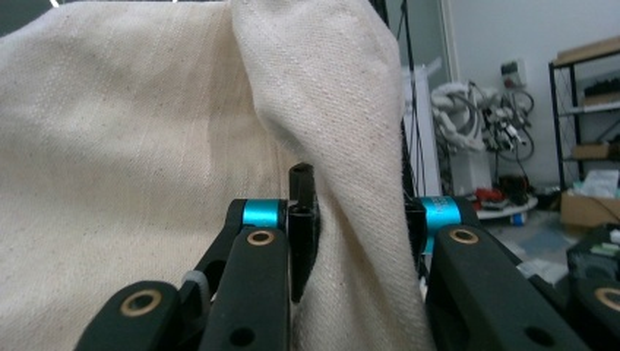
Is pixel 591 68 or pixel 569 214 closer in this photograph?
pixel 569 214

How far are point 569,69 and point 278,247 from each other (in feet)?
11.918

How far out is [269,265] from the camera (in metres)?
0.064

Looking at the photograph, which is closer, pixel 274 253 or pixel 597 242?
pixel 274 253

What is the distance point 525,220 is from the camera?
8.799 feet

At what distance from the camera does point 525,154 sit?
3.094 metres

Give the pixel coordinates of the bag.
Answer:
(145, 146)

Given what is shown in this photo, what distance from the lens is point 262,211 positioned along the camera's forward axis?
0.088m

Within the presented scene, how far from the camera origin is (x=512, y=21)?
299.0cm

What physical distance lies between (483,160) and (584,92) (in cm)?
95.9

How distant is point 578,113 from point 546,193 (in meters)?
0.715

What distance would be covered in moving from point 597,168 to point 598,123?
0.420 metres

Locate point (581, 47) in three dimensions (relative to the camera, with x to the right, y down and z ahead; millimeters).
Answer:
(2067, -974, 2410)

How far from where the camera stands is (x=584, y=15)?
8.293 feet

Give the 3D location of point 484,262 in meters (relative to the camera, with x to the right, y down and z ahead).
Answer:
(0.034, 0.017, 0.062)

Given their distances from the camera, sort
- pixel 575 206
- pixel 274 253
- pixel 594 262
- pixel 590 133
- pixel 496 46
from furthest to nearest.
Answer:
pixel 496 46, pixel 590 133, pixel 575 206, pixel 594 262, pixel 274 253

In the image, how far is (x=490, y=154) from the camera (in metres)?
3.085

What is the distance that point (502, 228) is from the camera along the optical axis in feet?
8.666
